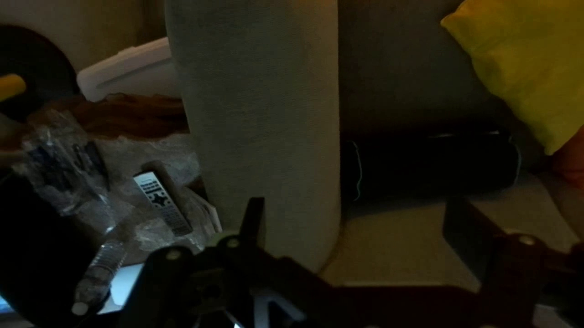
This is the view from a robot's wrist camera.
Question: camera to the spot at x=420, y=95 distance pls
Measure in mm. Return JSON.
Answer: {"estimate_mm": 826}

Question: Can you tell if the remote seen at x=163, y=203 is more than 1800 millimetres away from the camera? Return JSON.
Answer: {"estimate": false}

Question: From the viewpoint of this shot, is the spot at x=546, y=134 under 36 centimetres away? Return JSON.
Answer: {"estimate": false}

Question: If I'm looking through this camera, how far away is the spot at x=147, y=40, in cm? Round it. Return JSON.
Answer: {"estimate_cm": 115}

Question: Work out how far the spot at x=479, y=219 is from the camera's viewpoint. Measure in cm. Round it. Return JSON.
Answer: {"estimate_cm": 13}

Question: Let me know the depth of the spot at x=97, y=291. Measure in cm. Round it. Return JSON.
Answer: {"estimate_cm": 73}

